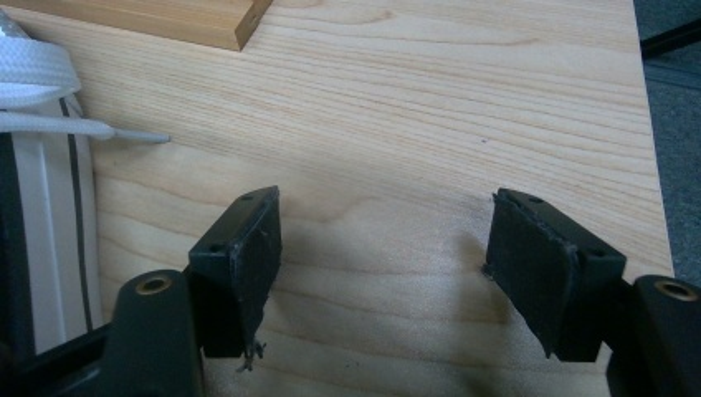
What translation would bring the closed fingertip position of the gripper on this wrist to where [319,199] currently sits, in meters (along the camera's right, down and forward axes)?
(-0.019, -0.006, 0.004)

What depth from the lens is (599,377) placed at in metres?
0.086

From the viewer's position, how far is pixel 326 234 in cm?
11.1

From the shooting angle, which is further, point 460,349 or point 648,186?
point 648,186

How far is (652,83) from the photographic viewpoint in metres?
0.857

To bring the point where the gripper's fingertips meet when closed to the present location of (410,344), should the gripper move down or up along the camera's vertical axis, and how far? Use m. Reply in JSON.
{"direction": "down", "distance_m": 0.032}

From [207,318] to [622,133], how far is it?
0.147 m

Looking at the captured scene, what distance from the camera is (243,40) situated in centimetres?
15.2

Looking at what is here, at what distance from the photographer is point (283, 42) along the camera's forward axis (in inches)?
6.12

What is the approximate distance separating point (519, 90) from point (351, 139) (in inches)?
2.78

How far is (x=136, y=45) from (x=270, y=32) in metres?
0.058

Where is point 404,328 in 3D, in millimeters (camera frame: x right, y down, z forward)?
(15, 35, 97)

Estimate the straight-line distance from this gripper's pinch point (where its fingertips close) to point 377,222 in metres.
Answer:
0.001

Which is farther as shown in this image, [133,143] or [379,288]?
[133,143]

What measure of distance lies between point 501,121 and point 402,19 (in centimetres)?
6.9

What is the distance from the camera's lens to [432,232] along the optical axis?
111 millimetres

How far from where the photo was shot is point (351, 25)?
0.527ft

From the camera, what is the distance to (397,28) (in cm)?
15.9

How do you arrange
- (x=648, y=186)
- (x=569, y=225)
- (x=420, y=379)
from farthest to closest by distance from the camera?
(x=648, y=186), (x=420, y=379), (x=569, y=225)

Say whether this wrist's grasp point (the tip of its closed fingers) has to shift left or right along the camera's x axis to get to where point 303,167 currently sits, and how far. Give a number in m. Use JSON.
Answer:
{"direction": "left", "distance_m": 0.025}

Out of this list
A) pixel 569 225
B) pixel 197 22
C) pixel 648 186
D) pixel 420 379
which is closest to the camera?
pixel 569 225

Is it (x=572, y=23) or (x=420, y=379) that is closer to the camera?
(x=420, y=379)

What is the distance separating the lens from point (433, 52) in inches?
5.97

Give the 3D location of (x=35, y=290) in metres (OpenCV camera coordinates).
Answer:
(-0.073, 0.021, 0.083)

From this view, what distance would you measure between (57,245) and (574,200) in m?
0.150

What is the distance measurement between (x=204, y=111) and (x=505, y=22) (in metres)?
0.136

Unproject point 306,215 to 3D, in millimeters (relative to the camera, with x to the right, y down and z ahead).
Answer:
(-14, 6, 114)
